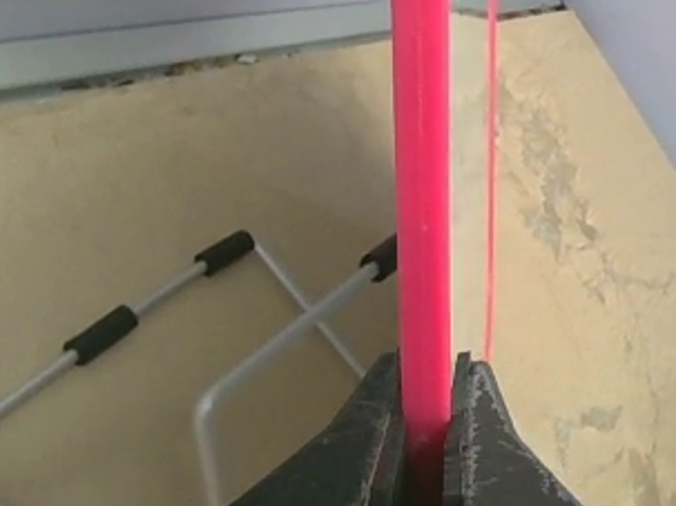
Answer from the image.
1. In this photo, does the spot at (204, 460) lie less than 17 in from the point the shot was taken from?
Yes.
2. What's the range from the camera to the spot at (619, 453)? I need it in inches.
18.9 in.
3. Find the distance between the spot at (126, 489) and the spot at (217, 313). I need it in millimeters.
80 mm.
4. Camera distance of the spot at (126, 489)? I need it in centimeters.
31.1 cm.
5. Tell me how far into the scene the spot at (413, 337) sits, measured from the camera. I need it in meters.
0.110 m.
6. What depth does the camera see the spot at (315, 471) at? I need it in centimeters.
9.9 cm.
